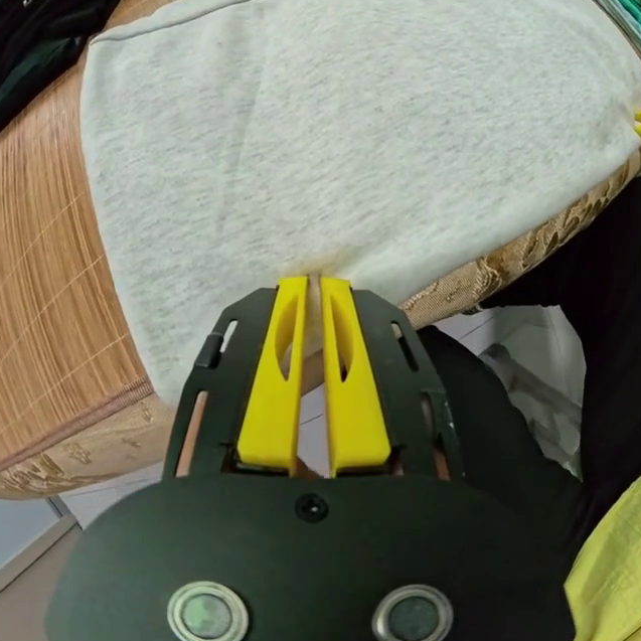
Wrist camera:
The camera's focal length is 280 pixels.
<question>Depth reading at pixel [421, 206]? Answer in a sentence.</question>
<answer>It's about 208 mm away.</answer>
<question>Does pixel [97, 475] appear deeper in the image than pixel [160, 102]? Yes or no?</question>
<answer>Yes.</answer>
<question>What is the depth value of pixel [416, 166]? Answer in a sentence.</question>
<answer>It's 204 mm away.</answer>
<question>Is pixel [367, 168] less than 100 mm out from the lens? Yes or no?</question>
<answer>No.</answer>
<question>How far into the scene is pixel [328, 213], counting from the camera? Tell me briefly.</question>
<answer>Roughly 213 mm from the viewpoint.</answer>
<question>How far into the scene is pixel [121, 469], counting from the camera? Tell me briefly.</question>
<answer>Roughly 324 mm from the viewpoint.</answer>
<question>In the actual world, pixel [367, 168] is how far from pixel [328, 213]? Tell me briefly.</question>
<answer>Close to 50 mm.</answer>
